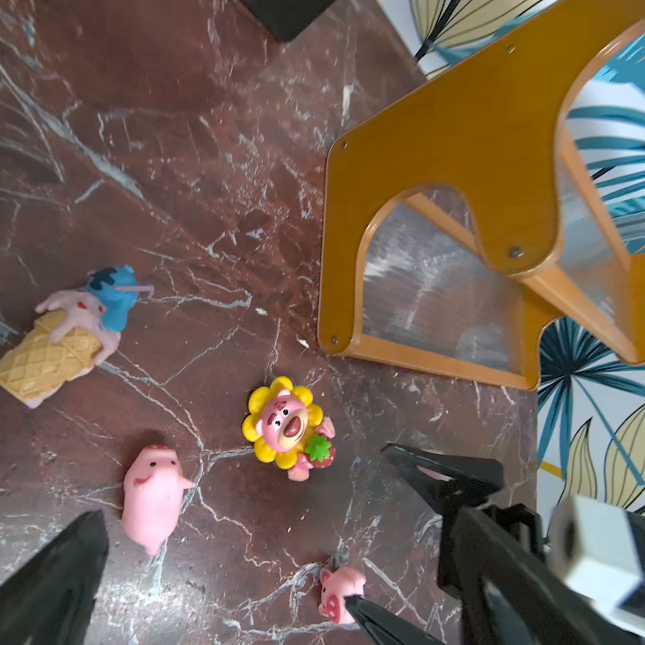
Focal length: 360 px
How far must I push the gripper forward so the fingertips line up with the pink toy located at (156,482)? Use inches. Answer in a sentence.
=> Looking down the gripper's axis, the fingertips are behind the pink toy located at (156,482) by 2.9 inches.
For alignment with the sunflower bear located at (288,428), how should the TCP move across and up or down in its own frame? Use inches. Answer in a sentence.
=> Aligning the claw with the sunflower bear located at (288,428) in gripper coordinates takes 0.3 inches right and 3.4 inches down.
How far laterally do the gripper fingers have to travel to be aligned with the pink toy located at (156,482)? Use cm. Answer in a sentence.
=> The off-center distance of the pink toy located at (156,482) from the gripper centerline is 6.5 centimetres left.
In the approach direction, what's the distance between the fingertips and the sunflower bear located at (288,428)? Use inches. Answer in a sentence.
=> In the pointing direction, the distance still to close between the jaws and the sunflower bear located at (288,428) is 5.1 inches.
